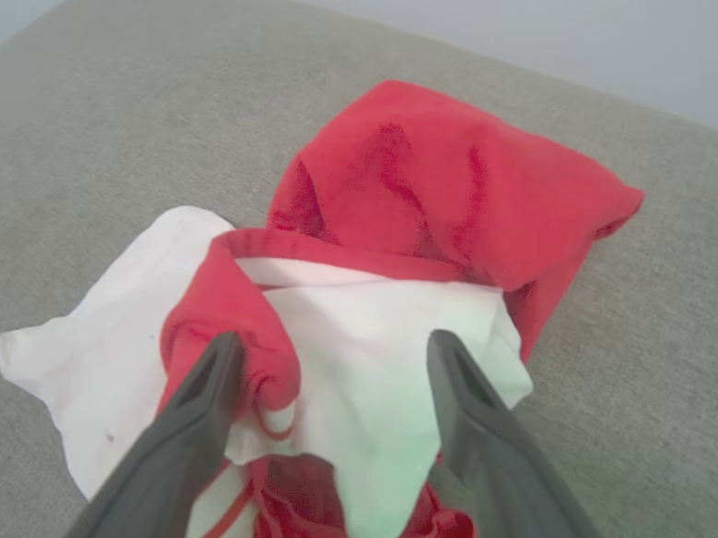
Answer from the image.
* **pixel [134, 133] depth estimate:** 0.318 m
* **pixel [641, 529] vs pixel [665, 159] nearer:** pixel [641, 529]
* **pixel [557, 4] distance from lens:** 0.405 m
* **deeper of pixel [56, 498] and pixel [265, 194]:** pixel [265, 194]
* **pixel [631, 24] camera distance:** 0.387 m
